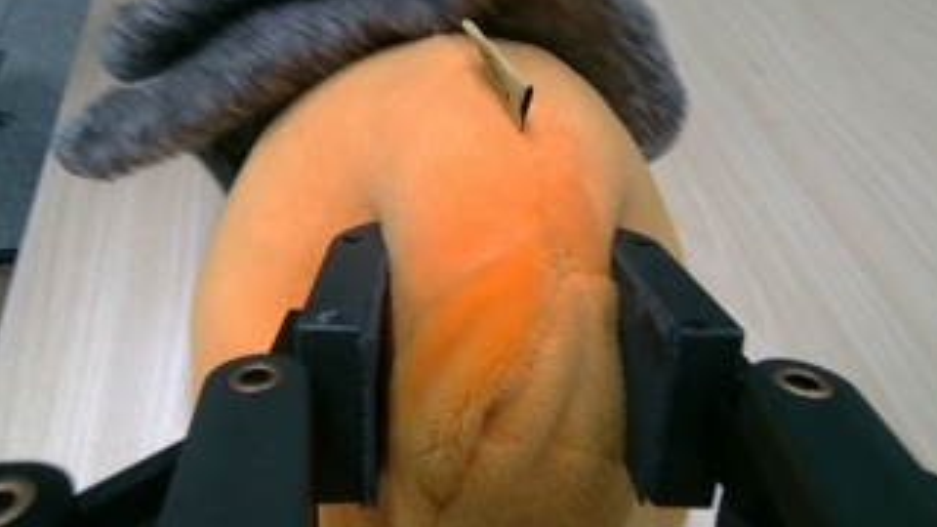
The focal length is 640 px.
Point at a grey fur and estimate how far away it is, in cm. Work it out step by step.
Location: (291, 1)
Edges: (108, 30), (649, 10)
Size in pixels = sqrt((649 - 108)^2 + (30 - 10)^2) = 541 px
Actual size: about 11.3 cm
Depth = focal length * actual size / size in pixels = 640 * 11.3 / 541 = 13.4 cm
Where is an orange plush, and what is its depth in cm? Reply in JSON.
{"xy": [399, 150], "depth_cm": 9.4}
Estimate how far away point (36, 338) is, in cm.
20.3
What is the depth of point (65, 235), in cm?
23.0
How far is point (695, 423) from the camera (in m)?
0.071
